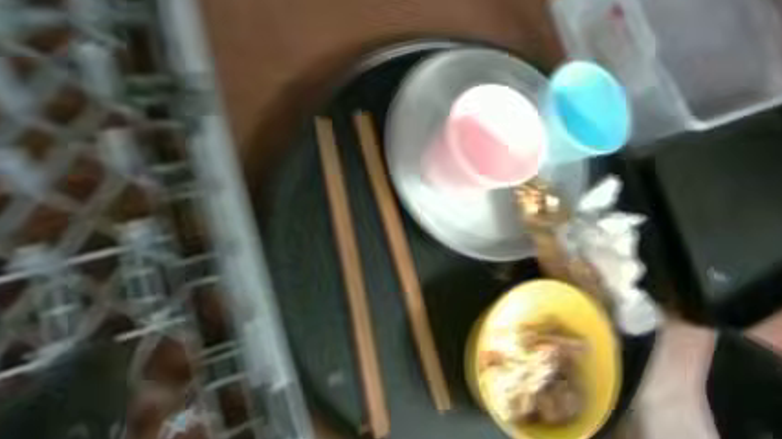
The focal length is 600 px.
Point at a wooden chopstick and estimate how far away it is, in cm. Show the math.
Location: (329, 151)
Endpoints: (323, 119), (381, 437)
Span in the image = sqrt((381 - 323)**2 + (437 - 119)**2) = 323 px
True span ~ 24.2 cm
Distance = focal length * true span / span in the image = 600 * 24.2 / 323 = 45.0 cm
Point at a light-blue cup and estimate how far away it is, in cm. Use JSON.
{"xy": [586, 100], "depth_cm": 50.1}
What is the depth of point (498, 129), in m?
0.452
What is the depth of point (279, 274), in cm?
43.4
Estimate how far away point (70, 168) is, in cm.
39.9
